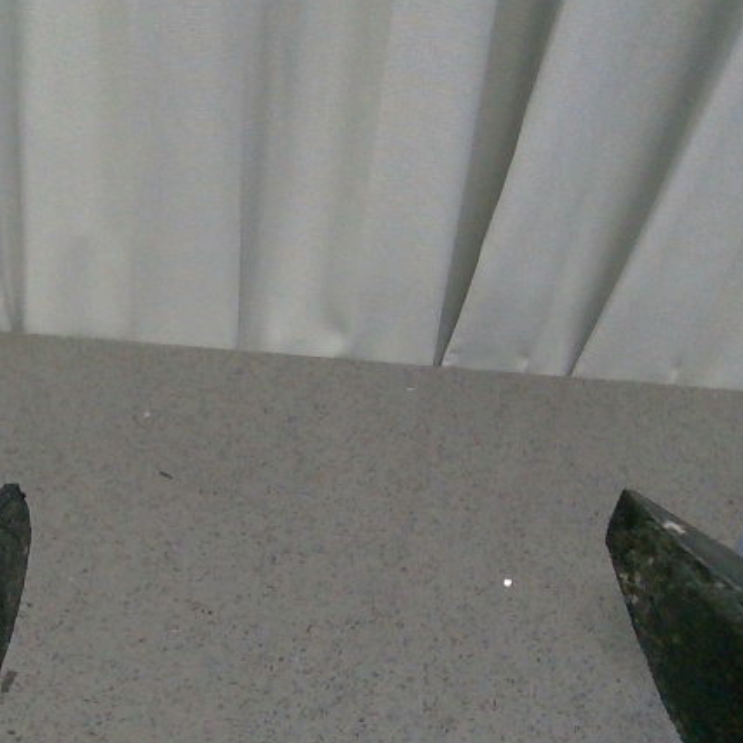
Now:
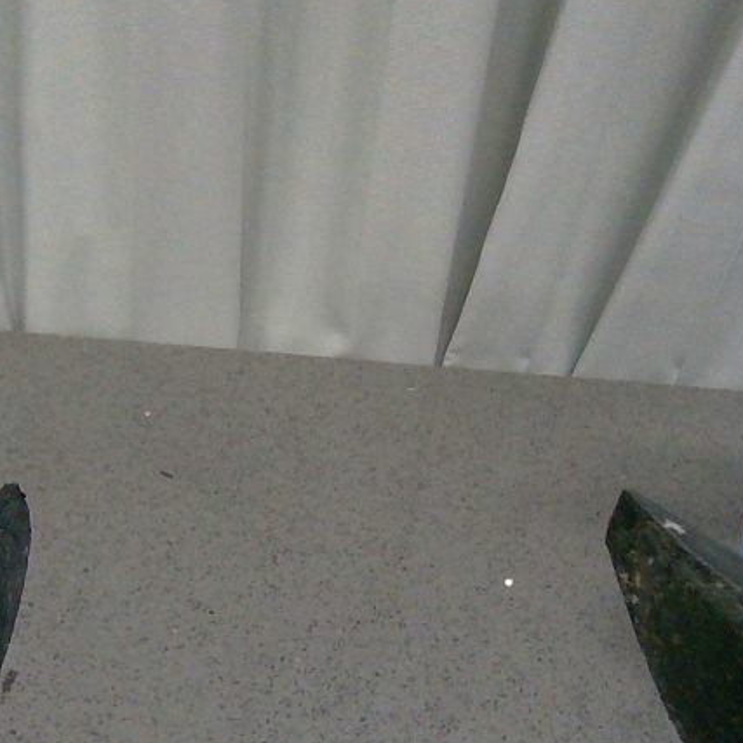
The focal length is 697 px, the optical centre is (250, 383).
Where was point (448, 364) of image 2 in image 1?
[447, 364]
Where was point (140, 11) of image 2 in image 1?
[138, 12]
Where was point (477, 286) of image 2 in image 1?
[476, 286]
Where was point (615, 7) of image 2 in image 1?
[613, 8]
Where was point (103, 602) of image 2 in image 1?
[102, 603]
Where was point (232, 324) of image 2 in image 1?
[231, 325]
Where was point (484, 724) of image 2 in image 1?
[483, 725]
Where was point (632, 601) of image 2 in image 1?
on the gripper
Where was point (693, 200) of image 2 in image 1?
[692, 201]
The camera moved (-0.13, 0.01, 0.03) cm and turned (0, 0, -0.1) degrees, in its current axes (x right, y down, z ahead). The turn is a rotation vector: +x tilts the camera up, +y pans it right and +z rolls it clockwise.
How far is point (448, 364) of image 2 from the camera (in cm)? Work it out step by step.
Match in image 1: (447, 364)
Lens distortion: small
Without the rotation = (447, 364) rotated by (0, 0, 0.1) degrees = (447, 364)
Shift in x = 447 - 448 = -1 px, too small to triangulate
Depth: about 66.4 cm
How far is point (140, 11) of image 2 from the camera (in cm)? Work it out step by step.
Match in image 1: (138, 12)
Lens distortion: small
Without the rotation = (138, 12) rotated by (0, 0, 0.1) degrees = (139, 12)
Shift in x = 139 - 140 = -1 px, too small to triangulate
Depth: about 50.8 cm
